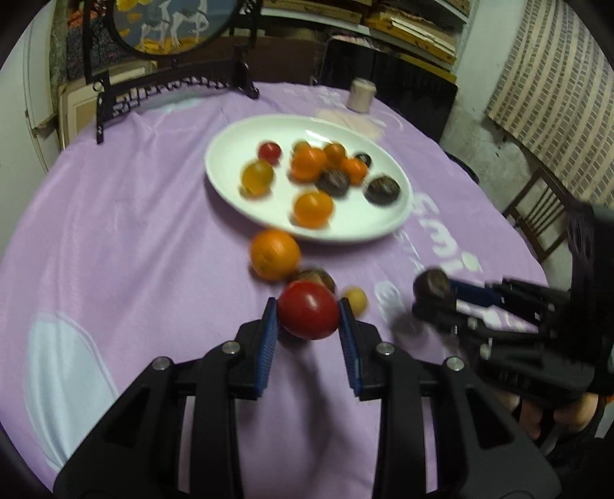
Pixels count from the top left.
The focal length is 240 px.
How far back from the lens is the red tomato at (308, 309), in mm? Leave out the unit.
101
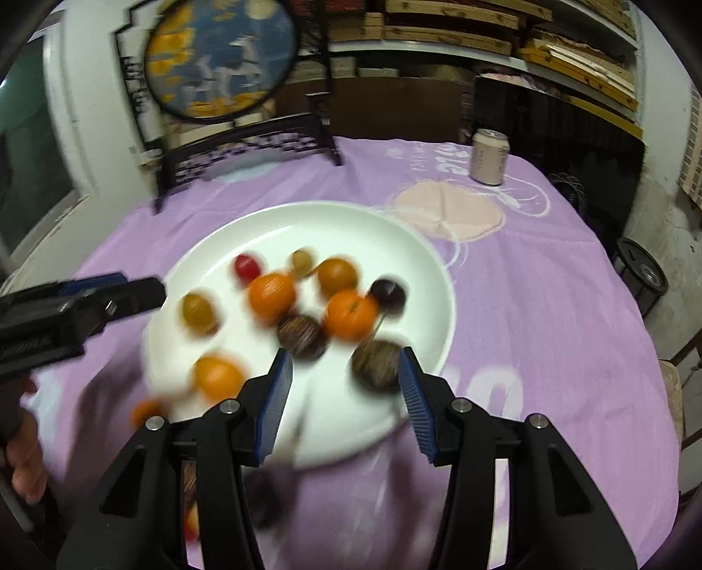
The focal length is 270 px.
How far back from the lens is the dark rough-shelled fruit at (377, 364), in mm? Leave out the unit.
155
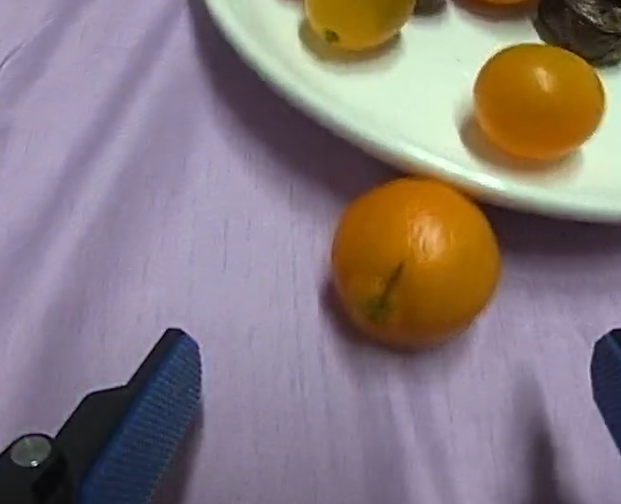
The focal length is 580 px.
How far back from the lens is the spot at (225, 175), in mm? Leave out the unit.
170
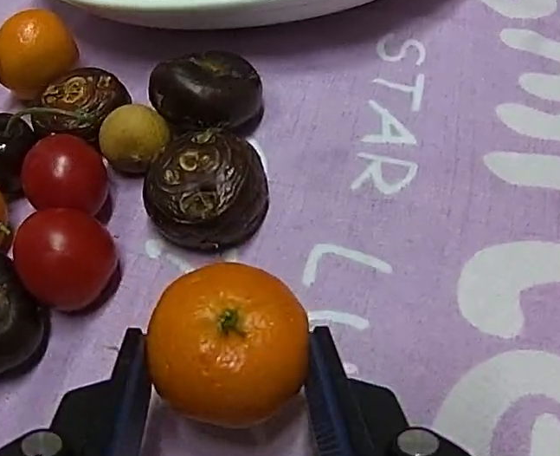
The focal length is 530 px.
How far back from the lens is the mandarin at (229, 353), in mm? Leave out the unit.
106
